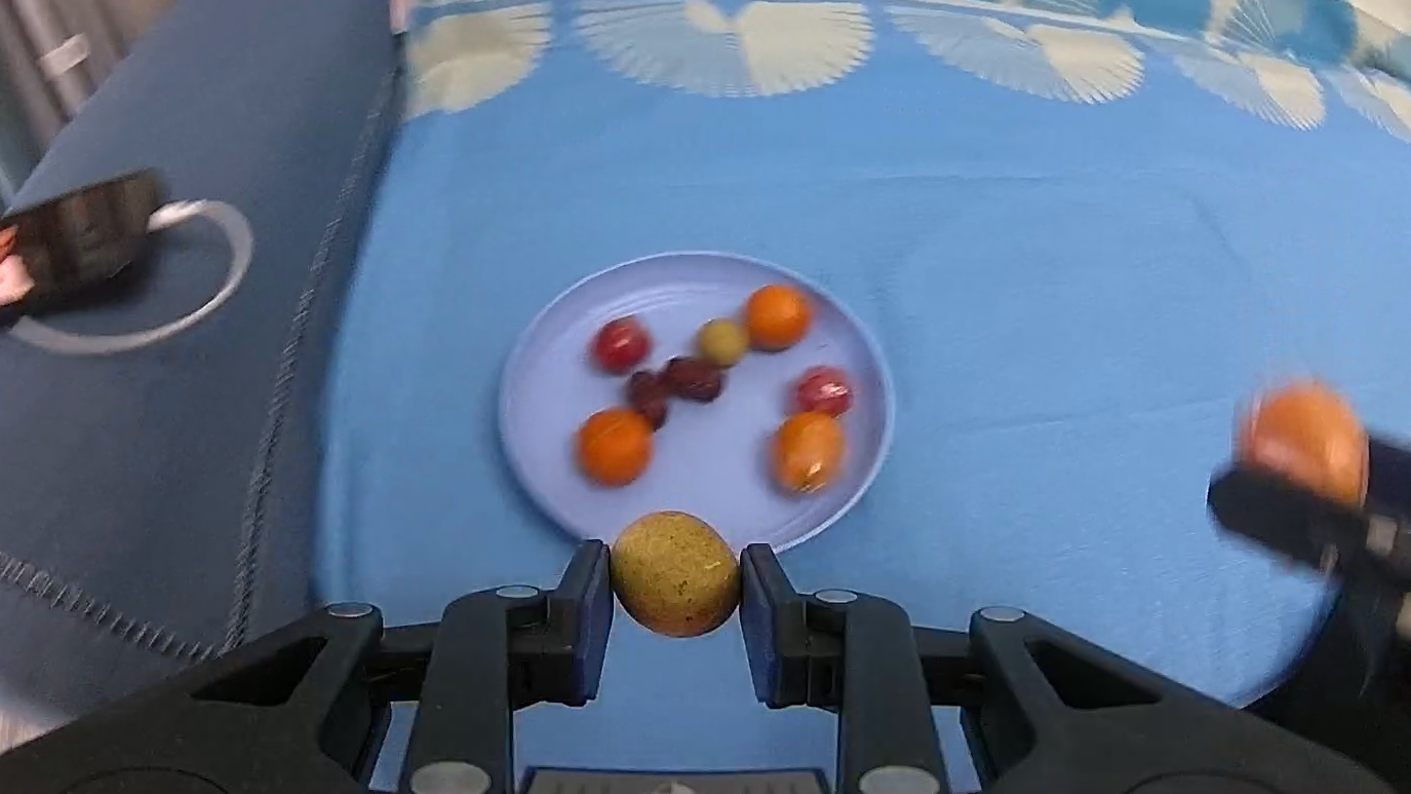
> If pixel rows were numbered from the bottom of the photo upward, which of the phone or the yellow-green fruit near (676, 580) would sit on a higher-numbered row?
the phone
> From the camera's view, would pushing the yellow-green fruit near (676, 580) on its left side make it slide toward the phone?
no
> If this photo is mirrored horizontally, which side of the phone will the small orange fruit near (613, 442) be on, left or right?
left
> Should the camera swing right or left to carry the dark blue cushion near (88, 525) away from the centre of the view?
right
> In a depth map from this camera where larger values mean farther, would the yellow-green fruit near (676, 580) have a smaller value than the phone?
yes
